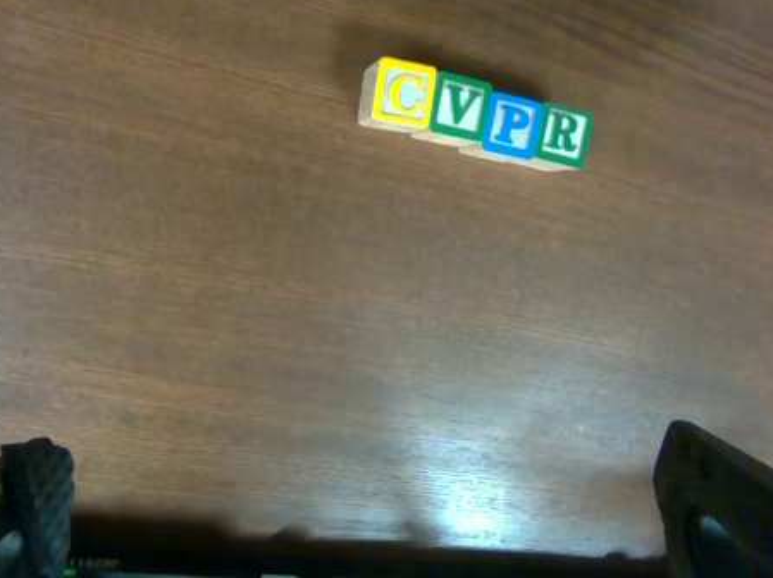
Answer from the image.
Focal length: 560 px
Q: How far should the hand move laterally to line up with the block near (398, 86), in centimeters?
A: 2.5 centimeters right.
Q: Along the approach axis only, how far from the fingertips to the block near (398, 86), in centimeters?
A: 21.3 centimeters.
